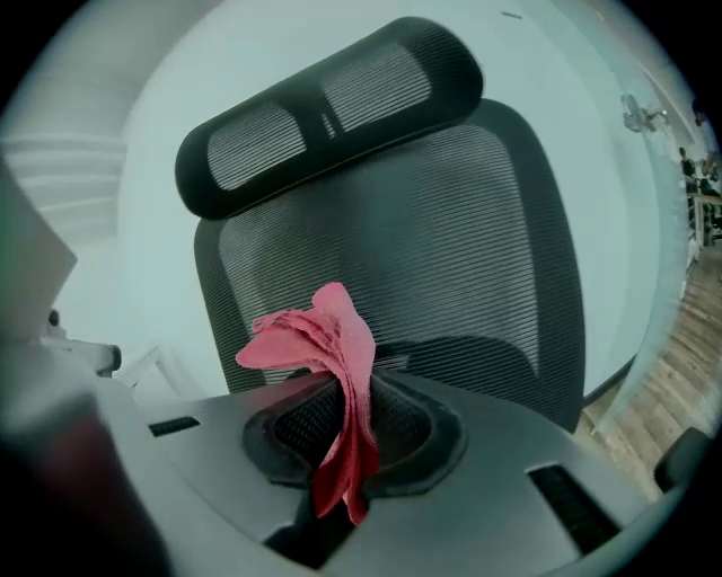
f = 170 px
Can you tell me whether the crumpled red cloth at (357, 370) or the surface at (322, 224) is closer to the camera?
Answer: The crumpled red cloth at (357, 370)
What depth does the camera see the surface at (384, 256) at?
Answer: 15.2 centimetres
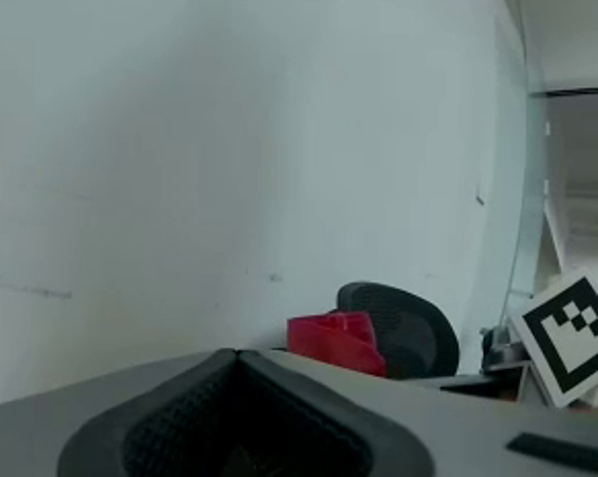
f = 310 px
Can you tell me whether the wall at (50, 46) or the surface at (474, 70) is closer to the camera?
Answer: The wall at (50, 46)
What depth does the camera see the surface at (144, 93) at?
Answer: 27.4 centimetres
